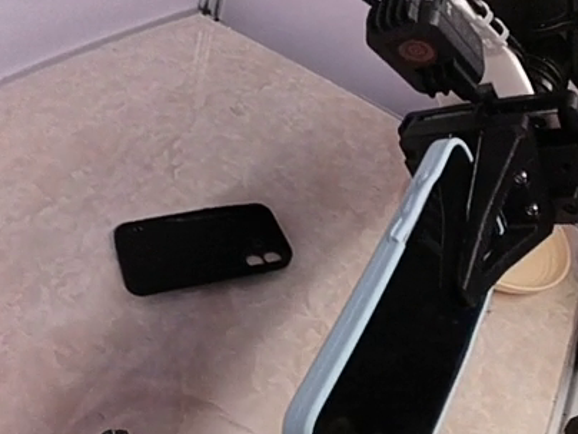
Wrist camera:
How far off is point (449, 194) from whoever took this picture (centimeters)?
19.9

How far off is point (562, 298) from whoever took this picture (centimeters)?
50.6

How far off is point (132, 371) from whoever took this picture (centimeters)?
35.1

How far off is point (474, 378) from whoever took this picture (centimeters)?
40.9

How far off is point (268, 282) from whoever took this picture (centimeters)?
43.9

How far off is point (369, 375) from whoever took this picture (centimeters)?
16.0

